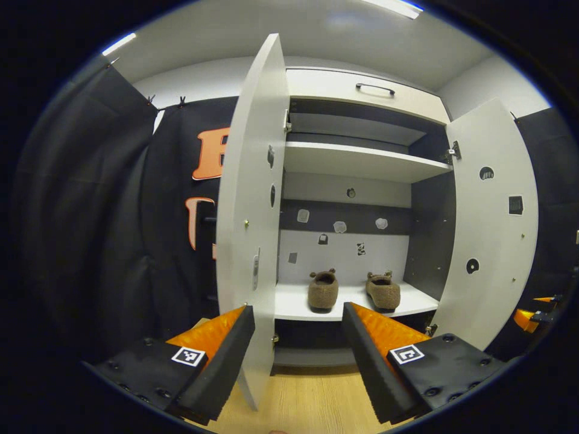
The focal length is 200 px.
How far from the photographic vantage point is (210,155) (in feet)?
2.975

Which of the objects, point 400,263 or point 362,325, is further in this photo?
point 400,263

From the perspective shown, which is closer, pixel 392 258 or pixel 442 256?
pixel 442 256

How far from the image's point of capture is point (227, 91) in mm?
965

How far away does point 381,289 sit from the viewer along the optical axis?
1.346 feet

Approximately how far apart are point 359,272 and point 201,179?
0.888m

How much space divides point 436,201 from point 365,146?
377mm

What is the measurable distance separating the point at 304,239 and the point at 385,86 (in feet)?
2.209

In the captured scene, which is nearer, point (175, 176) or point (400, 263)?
point (400, 263)

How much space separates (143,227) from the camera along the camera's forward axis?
783mm

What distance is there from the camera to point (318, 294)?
437 mm

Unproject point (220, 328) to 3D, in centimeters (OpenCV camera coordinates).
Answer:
(-4.6, 8.3, 10.1)

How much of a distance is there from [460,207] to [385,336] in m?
0.525

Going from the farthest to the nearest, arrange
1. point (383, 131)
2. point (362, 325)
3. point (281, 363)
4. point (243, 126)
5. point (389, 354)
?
point (383, 131) > point (281, 363) > point (243, 126) > point (362, 325) > point (389, 354)

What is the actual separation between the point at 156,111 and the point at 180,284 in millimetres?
1282

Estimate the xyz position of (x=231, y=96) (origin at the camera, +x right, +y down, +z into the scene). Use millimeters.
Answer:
(-369, -849, 942)

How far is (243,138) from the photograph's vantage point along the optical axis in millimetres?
159

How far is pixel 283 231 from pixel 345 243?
238 mm

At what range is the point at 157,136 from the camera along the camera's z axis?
0.874 metres

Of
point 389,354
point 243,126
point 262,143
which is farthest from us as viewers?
point 262,143

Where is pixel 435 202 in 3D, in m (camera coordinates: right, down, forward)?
(0.488, -0.057, 0.510)

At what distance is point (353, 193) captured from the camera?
70.0 centimetres

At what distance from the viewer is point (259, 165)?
0.223 meters
